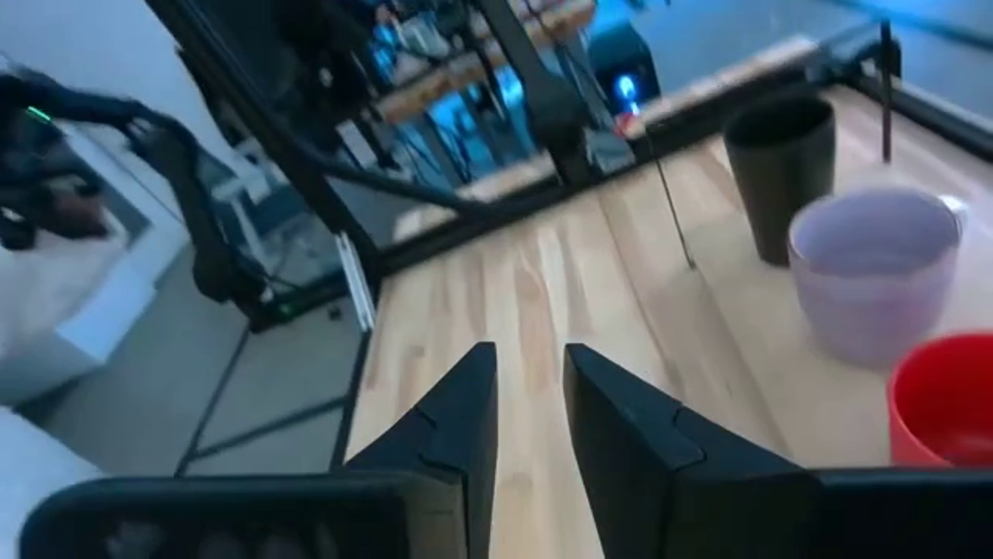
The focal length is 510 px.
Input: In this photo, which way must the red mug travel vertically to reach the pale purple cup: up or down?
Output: up
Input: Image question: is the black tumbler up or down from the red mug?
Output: up
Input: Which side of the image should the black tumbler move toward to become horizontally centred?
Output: left
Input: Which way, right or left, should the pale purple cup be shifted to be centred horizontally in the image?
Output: left
